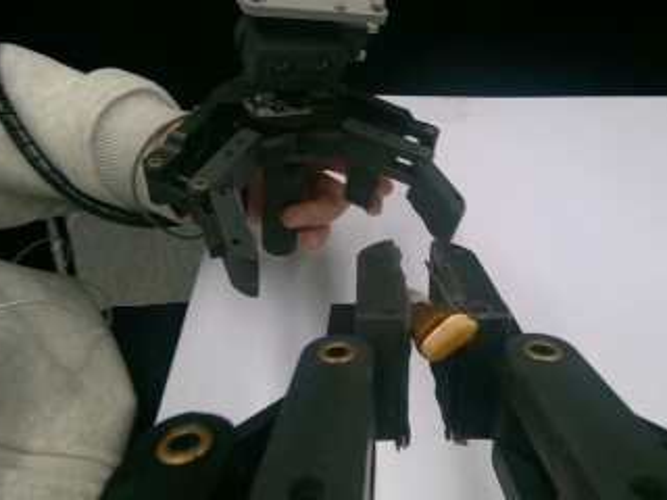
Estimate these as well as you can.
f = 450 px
[request] I need to know: is pixel x=213, y=221 nearer the camera than pixel x=515, y=463 is?
Options: No | Yes
[reply] No
[request] I need to know: is pixel x=59, y=130 nearer the camera than pixel x=567, y=153 is?
Options: Yes | No
[reply] Yes
[request] I need to know: is pixel x=159, y=251 nearer the camera than pixel x=449, y=213 is?
Options: No | Yes
[reply] No
[request] How far away does pixel x=201, y=465 sit from the point where this was shot?
Options: 7.8 centimetres | 5.1 centimetres
[reply] 5.1 centimetres
